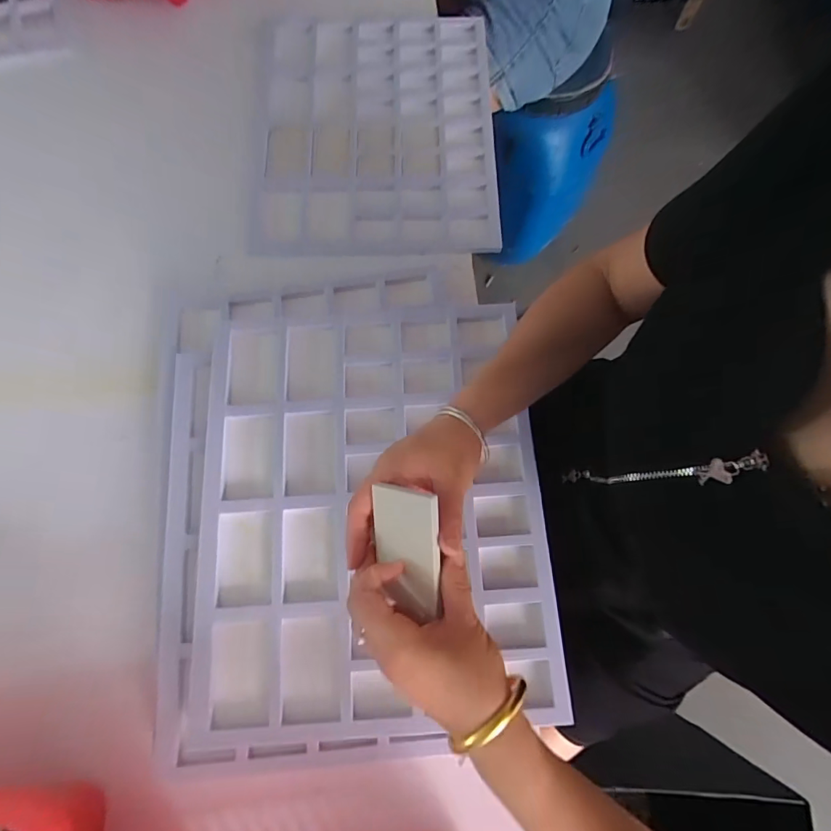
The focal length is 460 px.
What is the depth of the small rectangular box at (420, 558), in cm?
33.3
